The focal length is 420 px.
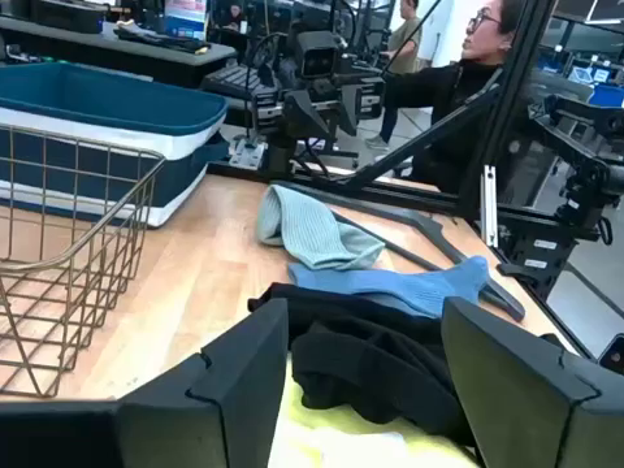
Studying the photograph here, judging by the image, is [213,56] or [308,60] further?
[213,56]

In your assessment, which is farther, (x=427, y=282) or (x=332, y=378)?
(x=427, y=282)

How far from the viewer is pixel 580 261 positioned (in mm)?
3146

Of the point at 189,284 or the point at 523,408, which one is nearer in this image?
the point at 523,408

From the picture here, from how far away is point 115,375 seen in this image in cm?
31.1

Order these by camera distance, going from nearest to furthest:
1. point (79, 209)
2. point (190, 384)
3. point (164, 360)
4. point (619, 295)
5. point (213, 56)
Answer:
point (190, 384) → point (164, 360) → point (79, 209) → point (213, 56) → point (619, 295)

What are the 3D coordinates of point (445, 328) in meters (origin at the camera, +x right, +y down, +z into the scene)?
(0.033, 0.023, 0.102)

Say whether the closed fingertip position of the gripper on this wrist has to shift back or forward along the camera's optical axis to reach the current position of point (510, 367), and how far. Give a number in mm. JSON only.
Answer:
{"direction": "back", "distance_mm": 37}

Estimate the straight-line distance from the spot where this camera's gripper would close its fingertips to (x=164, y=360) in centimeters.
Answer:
26.9

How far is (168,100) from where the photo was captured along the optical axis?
68.0cm

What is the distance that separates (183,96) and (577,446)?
711 millimetres

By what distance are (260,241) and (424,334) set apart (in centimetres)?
31.9

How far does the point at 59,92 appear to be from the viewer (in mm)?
667

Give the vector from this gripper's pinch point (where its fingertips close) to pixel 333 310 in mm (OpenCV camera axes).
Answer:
(1, 29, 162)

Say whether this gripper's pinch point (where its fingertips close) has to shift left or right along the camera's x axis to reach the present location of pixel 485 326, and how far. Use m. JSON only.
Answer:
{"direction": "right", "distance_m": 0.022}

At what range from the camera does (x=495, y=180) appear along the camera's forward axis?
0.741 meters

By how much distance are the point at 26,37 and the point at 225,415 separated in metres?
1.224

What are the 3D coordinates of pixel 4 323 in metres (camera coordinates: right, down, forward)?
(-0.244, 0.071, 0.337)

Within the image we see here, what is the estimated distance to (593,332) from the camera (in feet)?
7.274

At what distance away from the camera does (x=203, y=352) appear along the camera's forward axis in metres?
0.075

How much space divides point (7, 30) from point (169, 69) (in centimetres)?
37.1

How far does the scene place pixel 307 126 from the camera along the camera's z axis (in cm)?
53.2

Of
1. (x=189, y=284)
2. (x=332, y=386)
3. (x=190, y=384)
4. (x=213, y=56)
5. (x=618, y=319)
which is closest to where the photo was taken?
(x=190, y=384)

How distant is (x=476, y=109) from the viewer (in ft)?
2.340

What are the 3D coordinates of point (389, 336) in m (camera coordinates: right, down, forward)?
(0.044, 0.058, 0.236)

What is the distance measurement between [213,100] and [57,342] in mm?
461

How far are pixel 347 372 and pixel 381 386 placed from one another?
0.059 feet
